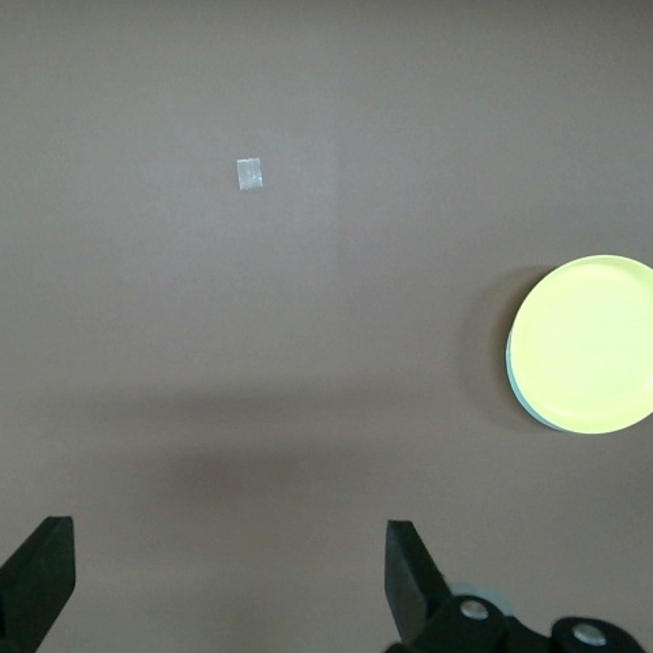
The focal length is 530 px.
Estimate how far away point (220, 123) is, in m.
0.535
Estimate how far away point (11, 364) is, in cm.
56.2
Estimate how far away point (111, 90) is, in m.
0.529
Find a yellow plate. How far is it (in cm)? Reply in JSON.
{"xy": [597, 345], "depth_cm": 56.0}
